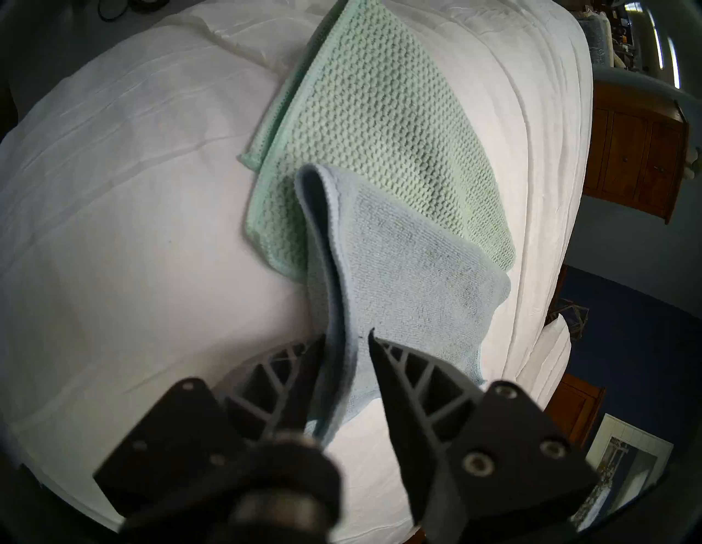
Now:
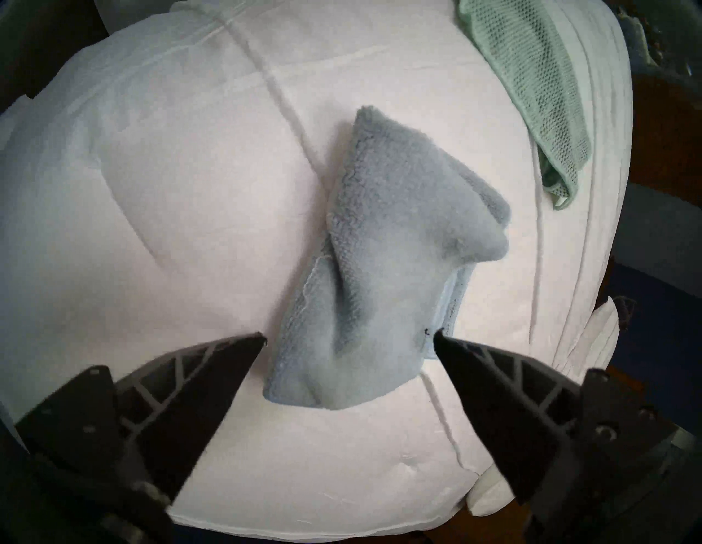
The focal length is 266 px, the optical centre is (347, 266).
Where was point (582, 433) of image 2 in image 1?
on the gripper
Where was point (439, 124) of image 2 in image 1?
hidden
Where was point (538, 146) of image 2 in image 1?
hidden
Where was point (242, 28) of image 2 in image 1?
out of view
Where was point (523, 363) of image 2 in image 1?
on the gripper
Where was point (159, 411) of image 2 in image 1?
on the gripper
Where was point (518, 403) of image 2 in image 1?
on the gripper
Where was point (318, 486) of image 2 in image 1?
out of view
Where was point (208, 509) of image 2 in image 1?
out of view
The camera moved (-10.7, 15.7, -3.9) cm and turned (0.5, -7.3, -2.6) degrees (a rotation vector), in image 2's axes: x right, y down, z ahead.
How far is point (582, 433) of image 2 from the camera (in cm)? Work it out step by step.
Same point in image 1: it moves with the camera, so can't triangulate
Estimated depth ~ 4.4 cm
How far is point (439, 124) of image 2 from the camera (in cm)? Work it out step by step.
Same point in image 1: hidden, so can't triangulate
Estimated depth ~ 15.6 cm
